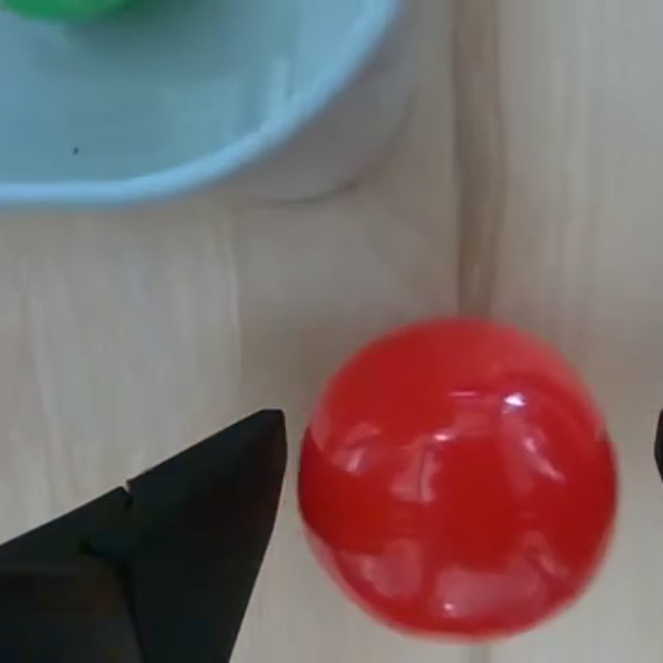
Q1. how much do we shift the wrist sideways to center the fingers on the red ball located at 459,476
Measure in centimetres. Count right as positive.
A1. -0.5

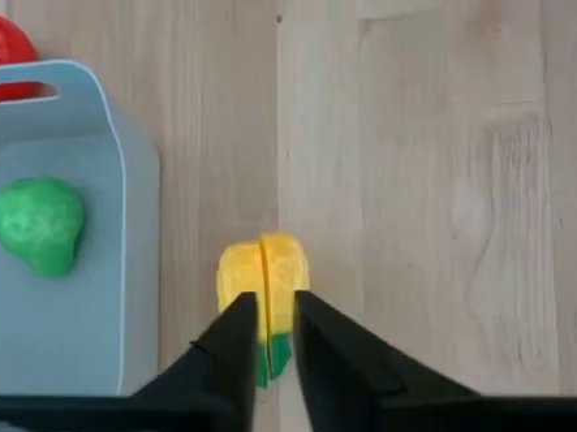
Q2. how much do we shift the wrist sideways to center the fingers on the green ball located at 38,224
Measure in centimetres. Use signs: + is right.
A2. -11.5

